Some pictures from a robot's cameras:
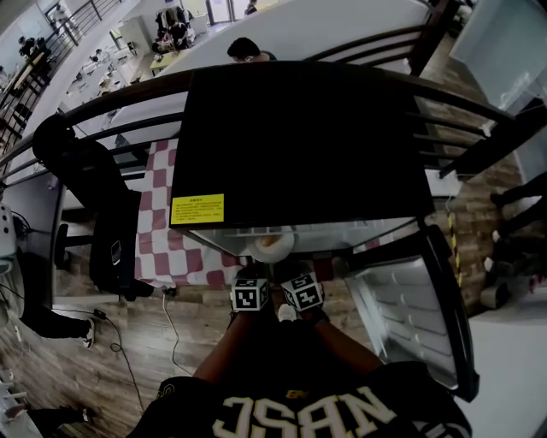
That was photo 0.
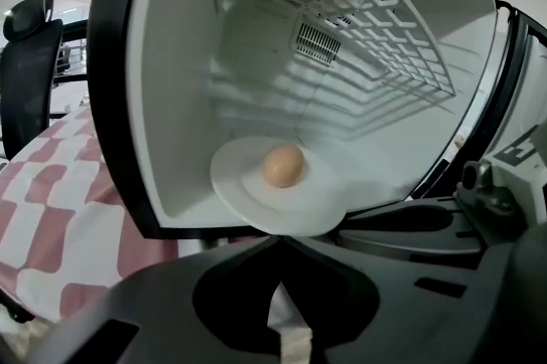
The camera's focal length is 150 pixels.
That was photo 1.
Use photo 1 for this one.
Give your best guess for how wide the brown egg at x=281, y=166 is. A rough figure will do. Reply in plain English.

To fit around the brown egg at x=281, y=166, the fingers should spread 40mm.

